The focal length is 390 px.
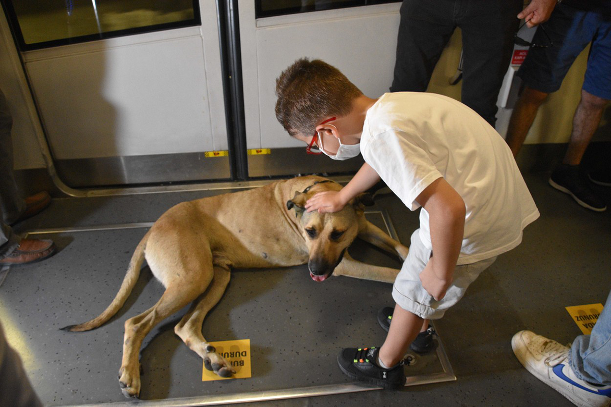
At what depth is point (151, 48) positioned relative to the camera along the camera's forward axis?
3.02 metres

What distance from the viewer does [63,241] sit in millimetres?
3033

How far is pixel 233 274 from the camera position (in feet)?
8.99

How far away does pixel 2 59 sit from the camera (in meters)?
2.96

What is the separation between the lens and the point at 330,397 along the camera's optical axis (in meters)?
2.03

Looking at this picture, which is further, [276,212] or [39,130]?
[39,130]

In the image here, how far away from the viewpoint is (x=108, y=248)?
296 centimetres

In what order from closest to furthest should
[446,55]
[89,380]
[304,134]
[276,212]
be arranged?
[304,134] < [89,380] < [276,212] < [446,55]

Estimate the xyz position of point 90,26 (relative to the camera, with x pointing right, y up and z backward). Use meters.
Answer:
(-1.62, 1.34, -2.97)

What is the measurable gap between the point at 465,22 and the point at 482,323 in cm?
195

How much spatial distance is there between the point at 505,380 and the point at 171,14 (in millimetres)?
3269

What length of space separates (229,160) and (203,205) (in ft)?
3.30

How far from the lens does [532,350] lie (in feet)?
7.07

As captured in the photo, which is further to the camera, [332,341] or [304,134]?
[332,341]

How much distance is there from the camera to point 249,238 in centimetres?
263

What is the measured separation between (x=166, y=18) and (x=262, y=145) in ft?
4.05

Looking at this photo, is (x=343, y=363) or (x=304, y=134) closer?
(x=304, y=134)

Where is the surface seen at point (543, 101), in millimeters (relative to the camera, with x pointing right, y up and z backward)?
(2015, 864, -3338)

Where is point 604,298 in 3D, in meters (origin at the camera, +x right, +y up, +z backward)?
(1.95, -0.62, -2.57)

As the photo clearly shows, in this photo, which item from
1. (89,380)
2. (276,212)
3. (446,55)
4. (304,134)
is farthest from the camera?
(446,55)

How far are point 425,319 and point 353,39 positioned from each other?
214 centimetres

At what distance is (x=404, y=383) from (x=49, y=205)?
3.22 metres

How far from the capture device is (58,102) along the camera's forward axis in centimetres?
323
